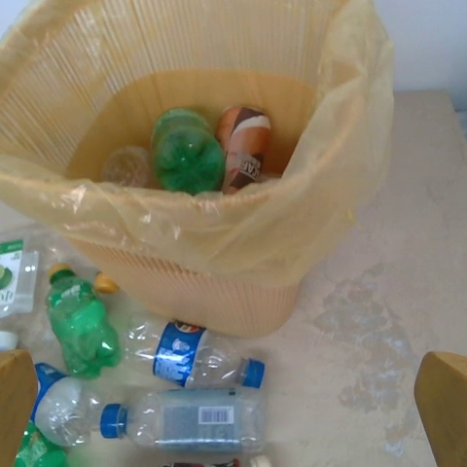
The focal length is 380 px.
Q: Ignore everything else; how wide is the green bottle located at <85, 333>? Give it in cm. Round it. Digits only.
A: 6
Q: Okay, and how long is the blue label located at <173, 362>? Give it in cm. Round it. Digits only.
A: 6
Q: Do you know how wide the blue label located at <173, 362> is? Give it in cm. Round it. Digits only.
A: 4
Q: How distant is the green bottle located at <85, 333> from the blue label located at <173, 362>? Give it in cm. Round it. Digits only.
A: 10
